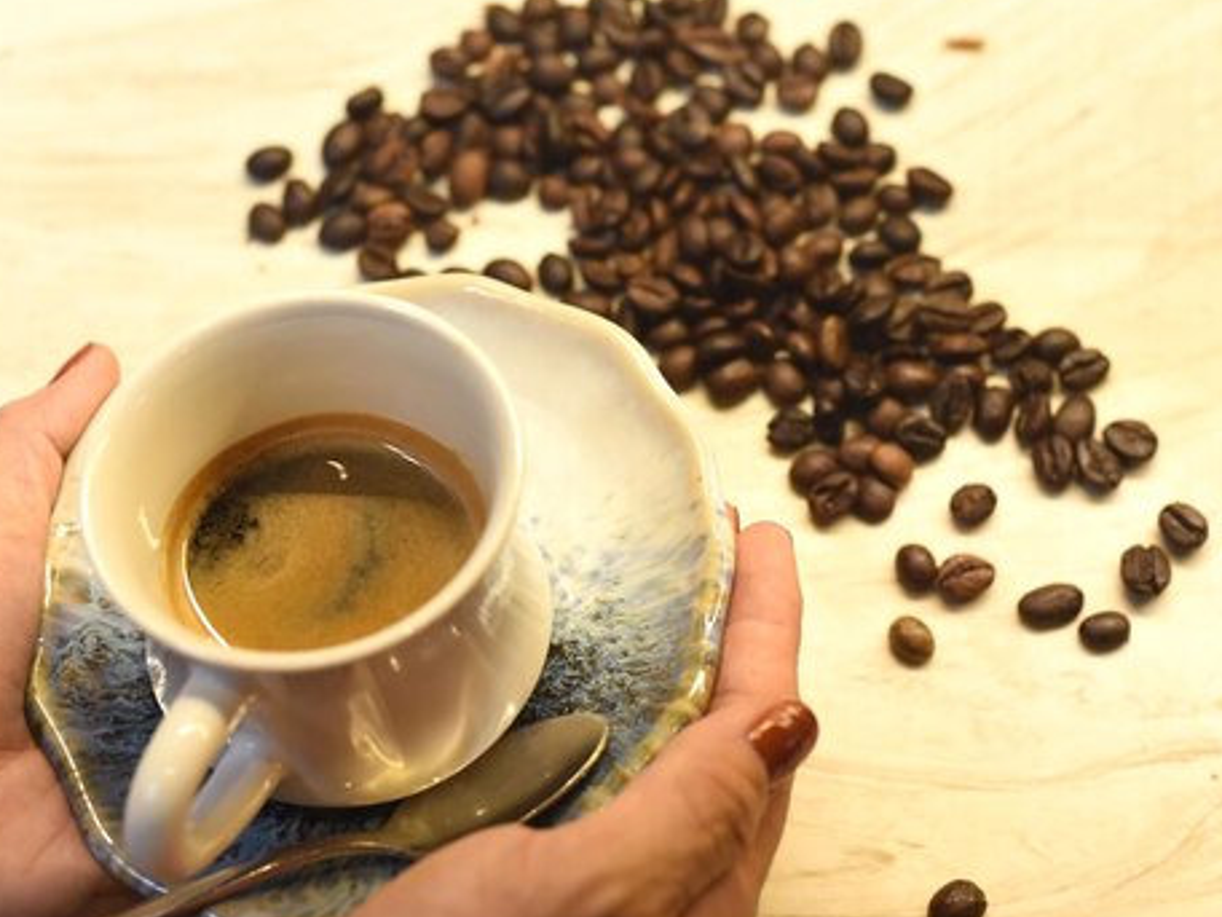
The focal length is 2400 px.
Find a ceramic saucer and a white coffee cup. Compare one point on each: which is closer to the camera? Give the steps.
Ceramic saucer: at (585, 534), depth ≈ 48.3 cm
White coffee cup: at (328, 690), depth ≈ 40.5 cm
Compare the depths: 40.5 < 48.3
Answer: white coffee cup
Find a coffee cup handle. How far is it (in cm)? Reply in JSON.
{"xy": [180, 789], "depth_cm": 38.8}
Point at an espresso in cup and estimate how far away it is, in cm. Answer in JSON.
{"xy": [320, 532], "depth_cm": 45.0}
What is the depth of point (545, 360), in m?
0.49
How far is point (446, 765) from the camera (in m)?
0.45
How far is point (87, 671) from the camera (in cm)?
46.0
